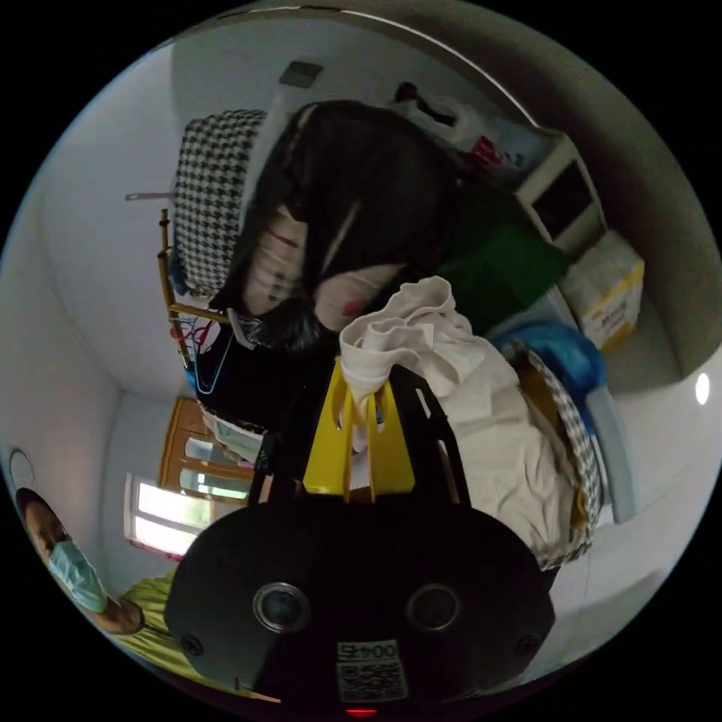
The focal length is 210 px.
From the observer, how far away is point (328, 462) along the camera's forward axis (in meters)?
0.066
